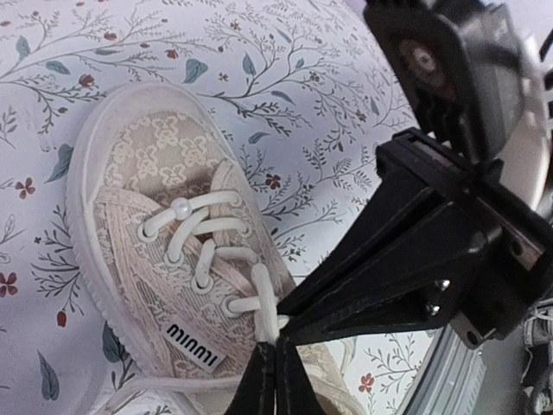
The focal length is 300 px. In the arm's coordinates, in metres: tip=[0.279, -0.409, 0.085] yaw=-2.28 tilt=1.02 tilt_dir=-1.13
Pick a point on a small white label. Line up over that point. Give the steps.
Small white label: at (179, 335)
Where the gripper would land: (199, 342)
Error right in the image: about -0.028 m
Error up in the image: about 0.004 m
Image right, in the arm's axes = (cos(yaw), sin(yaw)) = (cos(-2.28), sin(-2.28)) = (-0.651, -0.759)
Image up, in the arm's axes = (-sin(yaw), cos(yaw)) = (0.759, -0.651)
Move = error right * image right + error up * image up = -0.028 * (-0.651, -0.759) + 0.004 * (0.759, -0.651) = (0.021, 0.019) m
Goal = tip + move = (0.279, -0.409) + (0.021, 0.019) = (0.300, -0.390) m
Length of the move = sqrt(0.021^2 + 0.019^2) = 0.028 m
Lined up to begin with (within 0.02 m)? 0.028 >= 0.02, so no
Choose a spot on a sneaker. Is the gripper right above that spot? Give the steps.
Sneaker: at (177, 254)
Where the gripper would land: (199, 342)
Error right in the image: about -0.030 m
Error up in the image: about 0.036 m
Image right, in the arm's axes = (cos(yaw), sin(yaw)) = (cos(-2.28), sin(-2.28)) = (-0.651, -0.759)
Image up, in the arm's axes = (-sin(yaw), cos(yaw)) = (0.759, -0.651)
Move = error right * image right + error up * image up = -0.030 * (-0.651, -0.759) + 0.036 * (0.759, -0.651) = (0.047, -0.001) m
Goal = tip + move = (0.279, -0.409) + (0.047, -0.001) = (0.326, -0.410) m
Length of the move = sqrt(0.047^2 + (-0.001)^2) = 0.047 m
Lined up (within 0.02 m)? 0.047 >= 0.02, so no
